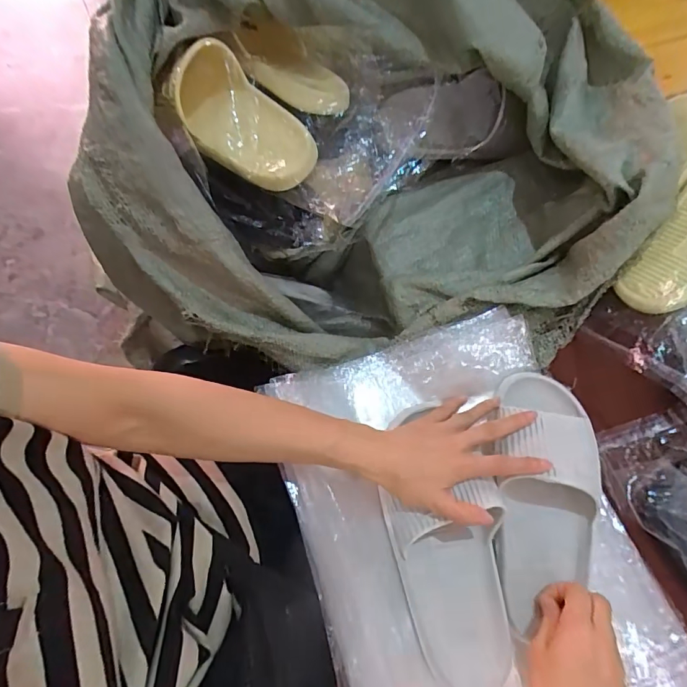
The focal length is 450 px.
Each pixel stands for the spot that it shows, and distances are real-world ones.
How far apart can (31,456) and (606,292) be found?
1.851 feet

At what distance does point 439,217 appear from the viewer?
23.63 inches

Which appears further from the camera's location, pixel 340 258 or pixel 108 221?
pixel 340 258

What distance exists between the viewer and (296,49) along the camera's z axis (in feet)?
1.80

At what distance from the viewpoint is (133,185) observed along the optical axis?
47.1cm

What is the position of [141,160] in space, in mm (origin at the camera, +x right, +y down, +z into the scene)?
(-204, -185, 455)

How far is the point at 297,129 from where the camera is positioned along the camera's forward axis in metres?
0.49

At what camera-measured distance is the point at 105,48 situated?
0.45 meters

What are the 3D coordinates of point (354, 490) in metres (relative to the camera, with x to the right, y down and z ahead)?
(0.012, 0.149, 0.458)

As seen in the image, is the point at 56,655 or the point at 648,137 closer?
the point at 56,655

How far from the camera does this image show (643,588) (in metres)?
0.45

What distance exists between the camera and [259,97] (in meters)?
0.52

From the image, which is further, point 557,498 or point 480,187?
point 480,187

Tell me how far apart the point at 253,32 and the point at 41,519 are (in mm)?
557

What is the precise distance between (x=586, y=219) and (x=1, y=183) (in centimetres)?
175.9

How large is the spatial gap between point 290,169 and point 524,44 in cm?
30.3

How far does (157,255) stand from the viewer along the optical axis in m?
0.51

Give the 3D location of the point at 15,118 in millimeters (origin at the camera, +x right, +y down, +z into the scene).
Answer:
(-1264, -867, 1738)

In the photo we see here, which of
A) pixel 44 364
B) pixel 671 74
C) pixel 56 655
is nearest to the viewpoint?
pixel 56 655

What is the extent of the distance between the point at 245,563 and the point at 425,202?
483mm

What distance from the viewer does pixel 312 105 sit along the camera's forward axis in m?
0.53

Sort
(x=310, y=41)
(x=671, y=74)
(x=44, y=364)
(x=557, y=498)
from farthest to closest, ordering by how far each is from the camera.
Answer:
(x=671, y=74)
(x=310, y=41)
(x=557, y=498)
(x=44, y=364)

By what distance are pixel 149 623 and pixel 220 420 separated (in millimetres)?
146
